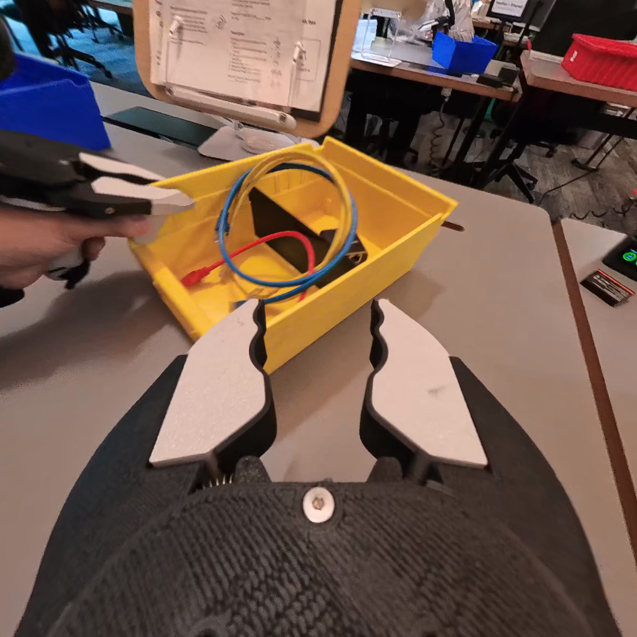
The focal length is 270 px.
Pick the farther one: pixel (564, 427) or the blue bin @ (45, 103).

the blue bin @ (45, 103)

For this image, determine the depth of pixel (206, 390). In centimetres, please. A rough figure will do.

8 centimetres

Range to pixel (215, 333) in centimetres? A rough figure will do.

10 centimetres

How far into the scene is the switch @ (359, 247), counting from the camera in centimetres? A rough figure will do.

36 centimetres

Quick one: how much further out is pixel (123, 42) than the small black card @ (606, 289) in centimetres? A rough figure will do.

337 centimetres

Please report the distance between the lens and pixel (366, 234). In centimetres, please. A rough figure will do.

40 centimetres

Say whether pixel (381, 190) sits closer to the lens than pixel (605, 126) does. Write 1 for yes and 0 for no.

1

